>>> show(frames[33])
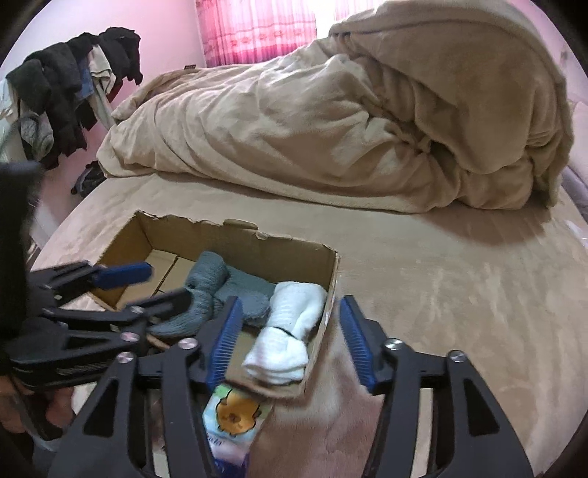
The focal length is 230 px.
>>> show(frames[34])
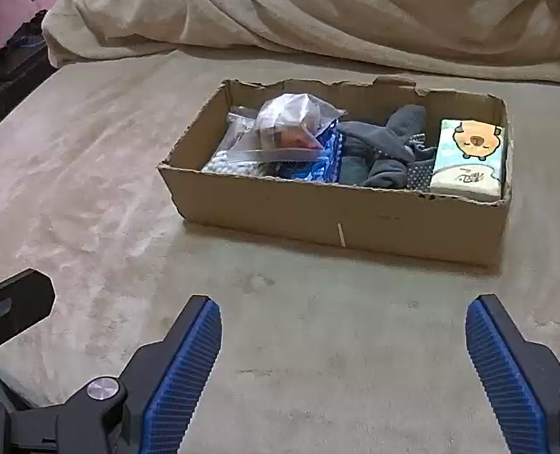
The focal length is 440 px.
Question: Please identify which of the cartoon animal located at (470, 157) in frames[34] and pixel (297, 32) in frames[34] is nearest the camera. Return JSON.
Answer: {"estimate": "cartoon animal located at (470, 157) in frames[34]"}

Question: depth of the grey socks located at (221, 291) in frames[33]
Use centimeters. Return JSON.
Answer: {"estimate_cm": 20.2}

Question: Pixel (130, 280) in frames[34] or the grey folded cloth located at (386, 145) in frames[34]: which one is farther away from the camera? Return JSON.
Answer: {"estimate": "pixel (130, 280) in frames[34]"}

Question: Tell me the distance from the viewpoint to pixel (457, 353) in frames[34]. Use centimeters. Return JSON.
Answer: {"estimate_cm": 25.7}

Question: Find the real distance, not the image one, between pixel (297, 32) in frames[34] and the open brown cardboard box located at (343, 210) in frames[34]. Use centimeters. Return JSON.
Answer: {"estimate_cm": 31.7}

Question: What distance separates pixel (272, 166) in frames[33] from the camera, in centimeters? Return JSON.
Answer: {"estimate_cm": 33.0}

